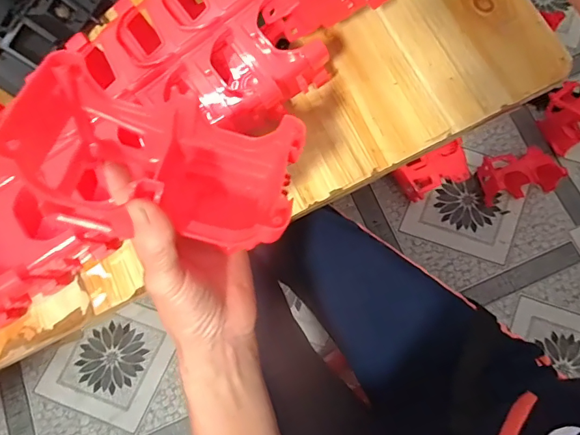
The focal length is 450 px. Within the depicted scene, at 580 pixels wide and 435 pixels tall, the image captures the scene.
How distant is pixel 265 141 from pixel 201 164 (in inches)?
1.96

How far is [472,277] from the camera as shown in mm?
928

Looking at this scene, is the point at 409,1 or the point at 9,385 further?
the point at 9,385

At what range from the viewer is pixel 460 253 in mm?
943

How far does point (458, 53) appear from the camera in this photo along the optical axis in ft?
1.439

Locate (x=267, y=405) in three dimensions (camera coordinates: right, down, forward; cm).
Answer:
(-1.5, 12.5, 31.4)

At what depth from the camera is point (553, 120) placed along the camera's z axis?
0.931 meters

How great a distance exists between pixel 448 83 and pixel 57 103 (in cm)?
35.2

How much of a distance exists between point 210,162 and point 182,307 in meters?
0.097

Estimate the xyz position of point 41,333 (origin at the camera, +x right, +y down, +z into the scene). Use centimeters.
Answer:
(-22.0, 10.1, 40.5)

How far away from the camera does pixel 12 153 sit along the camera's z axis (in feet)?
0.717

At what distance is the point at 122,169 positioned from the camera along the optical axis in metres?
0.311

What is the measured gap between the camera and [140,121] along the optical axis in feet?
0.938

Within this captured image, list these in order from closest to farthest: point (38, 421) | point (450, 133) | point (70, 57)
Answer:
point (70, 57), point (450, 133), point (38, 421)

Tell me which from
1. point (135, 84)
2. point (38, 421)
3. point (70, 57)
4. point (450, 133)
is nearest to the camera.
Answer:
point (70, 57)

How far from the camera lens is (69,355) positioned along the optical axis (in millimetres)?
922

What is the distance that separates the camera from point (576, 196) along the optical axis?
948 millimetres

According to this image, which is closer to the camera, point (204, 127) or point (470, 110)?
point (204, 127)

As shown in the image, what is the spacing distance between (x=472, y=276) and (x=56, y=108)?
862mm

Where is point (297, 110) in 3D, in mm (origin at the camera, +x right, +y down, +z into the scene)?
(8, -108, 437)

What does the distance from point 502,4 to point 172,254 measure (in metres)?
0.420

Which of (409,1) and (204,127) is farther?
(409,1)

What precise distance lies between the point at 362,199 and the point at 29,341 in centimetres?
70.0
